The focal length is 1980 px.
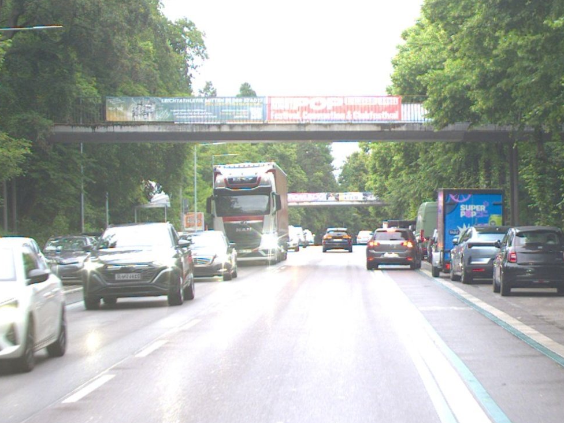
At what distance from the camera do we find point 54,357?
21.9m

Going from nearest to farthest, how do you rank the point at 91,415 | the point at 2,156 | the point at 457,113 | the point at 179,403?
the point at 91,415
the point at 179,403
the point at 2,156
the point at 457,113

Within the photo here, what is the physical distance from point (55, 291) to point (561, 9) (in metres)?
25.3

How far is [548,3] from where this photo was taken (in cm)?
4540

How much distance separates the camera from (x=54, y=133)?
227 ft

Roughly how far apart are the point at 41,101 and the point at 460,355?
1958 inches

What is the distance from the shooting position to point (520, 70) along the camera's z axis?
5738 cm

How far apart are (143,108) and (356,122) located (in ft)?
26.2

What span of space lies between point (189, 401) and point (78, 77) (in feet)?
179

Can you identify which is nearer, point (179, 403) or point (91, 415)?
point (91, 415)

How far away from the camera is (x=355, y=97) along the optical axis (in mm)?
74174

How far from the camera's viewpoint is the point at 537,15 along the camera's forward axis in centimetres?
4391

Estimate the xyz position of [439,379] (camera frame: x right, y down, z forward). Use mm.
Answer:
(1552, 1649, 19464)

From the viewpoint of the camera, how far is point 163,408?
1661 centimetres

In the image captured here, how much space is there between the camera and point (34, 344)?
70.3 ft

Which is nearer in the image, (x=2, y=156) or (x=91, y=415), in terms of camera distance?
(x=91, y=415)

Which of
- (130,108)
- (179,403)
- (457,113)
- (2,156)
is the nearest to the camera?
(179,403)

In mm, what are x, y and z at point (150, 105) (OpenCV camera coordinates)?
(-4913, -3934, 74519)

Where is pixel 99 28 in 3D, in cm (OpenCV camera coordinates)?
(-639, -637, 6996)

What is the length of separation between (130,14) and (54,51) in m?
3.54

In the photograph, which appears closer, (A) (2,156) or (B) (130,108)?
(A) (2,156)

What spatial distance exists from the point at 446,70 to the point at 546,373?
161ft

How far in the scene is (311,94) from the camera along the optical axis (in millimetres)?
74285
